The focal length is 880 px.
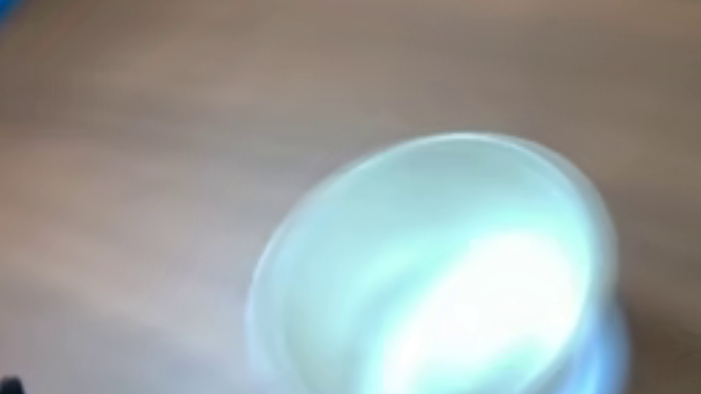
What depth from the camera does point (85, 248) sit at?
69.4 centimetres

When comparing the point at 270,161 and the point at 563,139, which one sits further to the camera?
the point at 270,161

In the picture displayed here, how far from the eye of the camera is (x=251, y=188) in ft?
2.18

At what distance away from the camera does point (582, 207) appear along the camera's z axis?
0.42 m

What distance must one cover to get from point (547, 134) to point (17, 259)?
0.41 meters

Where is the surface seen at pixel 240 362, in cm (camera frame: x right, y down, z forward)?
(-6.5, 10.1, 57.0)

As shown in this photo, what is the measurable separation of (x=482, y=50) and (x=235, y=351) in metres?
0.28

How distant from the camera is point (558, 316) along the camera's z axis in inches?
18.56

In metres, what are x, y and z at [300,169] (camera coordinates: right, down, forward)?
(-0.034, -0.021, 0.659)

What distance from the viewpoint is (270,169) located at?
67.1cm

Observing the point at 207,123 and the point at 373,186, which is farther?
the point at 207,123

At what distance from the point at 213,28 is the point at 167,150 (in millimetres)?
150

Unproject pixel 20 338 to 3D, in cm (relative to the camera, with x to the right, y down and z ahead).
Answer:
(-22.7, 9.6, 65.9)

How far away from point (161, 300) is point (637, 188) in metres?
0.33

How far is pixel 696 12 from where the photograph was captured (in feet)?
1.98

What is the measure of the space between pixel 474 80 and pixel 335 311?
0.25 m

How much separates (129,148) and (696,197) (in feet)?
1.51

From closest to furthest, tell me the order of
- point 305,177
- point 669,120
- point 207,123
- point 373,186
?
point 373,186
point 669,120
point 305,177
point 207,123

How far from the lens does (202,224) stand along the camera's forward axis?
66.3cm

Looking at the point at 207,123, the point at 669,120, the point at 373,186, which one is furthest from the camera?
the point at 207,123

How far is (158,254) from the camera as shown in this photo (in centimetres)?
65.9

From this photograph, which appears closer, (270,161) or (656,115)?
(656,115)

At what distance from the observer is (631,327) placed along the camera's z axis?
47.7 centimetres
